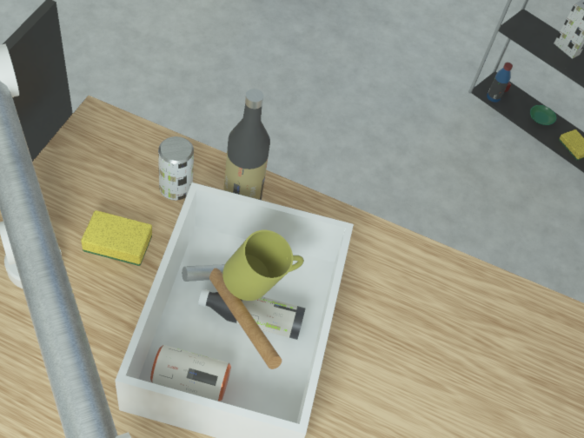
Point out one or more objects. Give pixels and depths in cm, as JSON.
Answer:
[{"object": "can", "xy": [190, 373], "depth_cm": 129.9}, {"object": "sponge", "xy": [116, 238], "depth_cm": 146.2}, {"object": "bottle", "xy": [262, 312], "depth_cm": 138.8}]

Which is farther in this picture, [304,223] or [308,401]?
[304,223]

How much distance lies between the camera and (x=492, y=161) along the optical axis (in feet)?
9.453

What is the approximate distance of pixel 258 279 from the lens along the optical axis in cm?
128.5

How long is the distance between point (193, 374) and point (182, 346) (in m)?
0.104

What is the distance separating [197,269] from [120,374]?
0.845 feet

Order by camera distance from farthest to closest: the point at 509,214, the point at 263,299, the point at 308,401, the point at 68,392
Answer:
1. the point at 509,214
2. the point at 263,299
3. the point at 308,401
4. the point at 68,392

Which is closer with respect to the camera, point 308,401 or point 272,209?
point 308,401

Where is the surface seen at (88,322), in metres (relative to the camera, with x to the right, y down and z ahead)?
(-0.357, 0.182, 1.399)

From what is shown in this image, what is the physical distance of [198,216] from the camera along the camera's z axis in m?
1.512

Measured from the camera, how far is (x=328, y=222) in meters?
1.437

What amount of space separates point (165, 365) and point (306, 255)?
369mm

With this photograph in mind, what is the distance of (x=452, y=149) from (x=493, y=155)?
0.147 meters

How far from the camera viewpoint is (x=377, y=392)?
1.393 meters

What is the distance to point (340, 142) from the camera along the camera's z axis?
2848 millimetres

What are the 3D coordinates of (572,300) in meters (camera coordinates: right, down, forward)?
(0.530, 0.154, 1.552)

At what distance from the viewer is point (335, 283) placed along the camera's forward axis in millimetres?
1367

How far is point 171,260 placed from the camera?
137.5cm
